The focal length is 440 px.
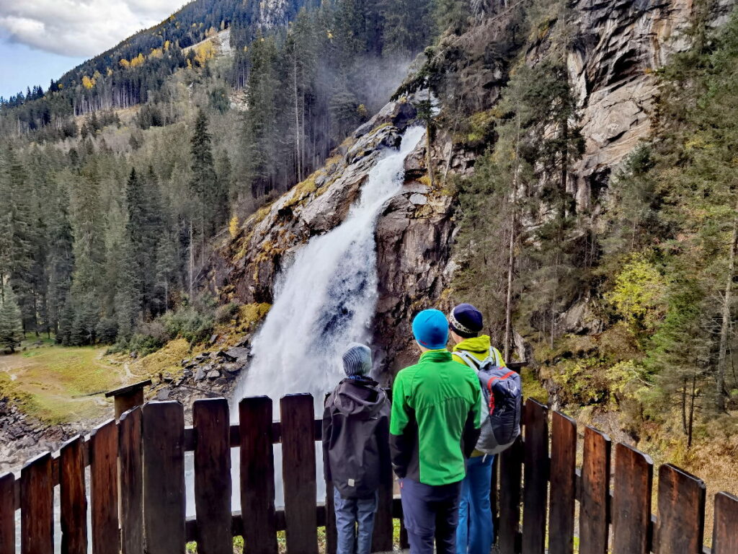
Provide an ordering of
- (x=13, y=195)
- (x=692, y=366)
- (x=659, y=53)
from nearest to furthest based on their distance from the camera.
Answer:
(x=692, y=366)
(x=659, y=53)
(x=13, y=195)

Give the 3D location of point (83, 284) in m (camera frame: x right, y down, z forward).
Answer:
(-28.16, 0.75, 43.66)

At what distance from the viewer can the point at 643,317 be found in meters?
14.6

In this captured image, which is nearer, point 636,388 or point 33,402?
point 636,388

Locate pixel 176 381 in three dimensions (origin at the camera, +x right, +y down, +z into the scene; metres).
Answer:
(-11.29, 6.10, 25.88)

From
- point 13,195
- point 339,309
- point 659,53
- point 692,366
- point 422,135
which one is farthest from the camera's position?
point 13,195

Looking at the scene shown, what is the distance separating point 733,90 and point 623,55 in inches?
408

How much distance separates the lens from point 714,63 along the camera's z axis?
12.4 metres

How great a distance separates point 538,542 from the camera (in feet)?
11.3

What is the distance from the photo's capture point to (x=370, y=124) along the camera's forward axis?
123 feet

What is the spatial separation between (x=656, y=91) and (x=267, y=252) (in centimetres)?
2334

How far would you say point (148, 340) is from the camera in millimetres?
33469

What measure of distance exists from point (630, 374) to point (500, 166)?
9.24 m

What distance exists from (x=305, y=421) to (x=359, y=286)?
2108cm

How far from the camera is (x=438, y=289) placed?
23000 mm

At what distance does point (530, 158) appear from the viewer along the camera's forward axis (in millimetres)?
17609

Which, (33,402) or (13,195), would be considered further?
(13,195)

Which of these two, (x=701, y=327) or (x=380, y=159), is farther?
(x=380, y=159)

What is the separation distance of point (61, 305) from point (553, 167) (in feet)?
144

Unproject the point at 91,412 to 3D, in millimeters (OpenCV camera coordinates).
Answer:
(-14990, 7291, 23844)

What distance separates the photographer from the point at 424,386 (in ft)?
9.34

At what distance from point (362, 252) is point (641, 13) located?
54.9 ft

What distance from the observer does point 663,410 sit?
1180 centimetres
